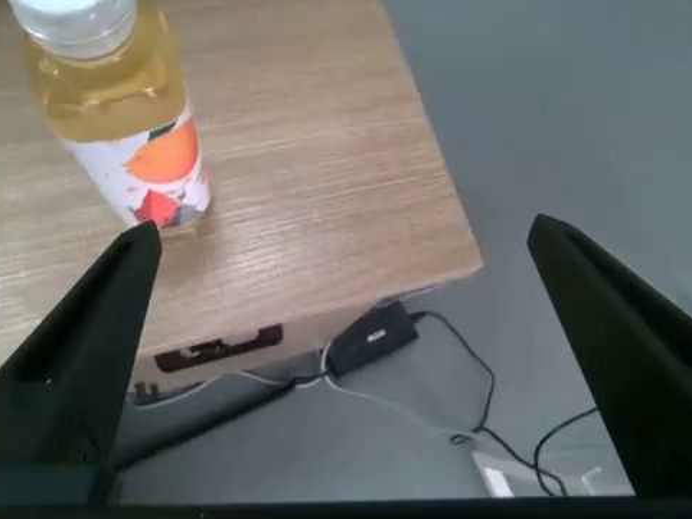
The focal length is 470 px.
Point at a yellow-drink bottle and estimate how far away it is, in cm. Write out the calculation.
Position in the image: (113, 117)
Endpoints: (50, 125), (186, 89)
Size in the image = √((186 − 50)² + (125 − 89)²) = 141 px
Actual size ≈ 5.8 cm
Depth = focal length × actual size ÷ size in the image = 470 × 5.8 ÷ 141 = 19.3 cm
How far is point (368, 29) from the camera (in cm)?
40.1
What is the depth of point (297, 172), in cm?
35.4
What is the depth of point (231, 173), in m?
0.346
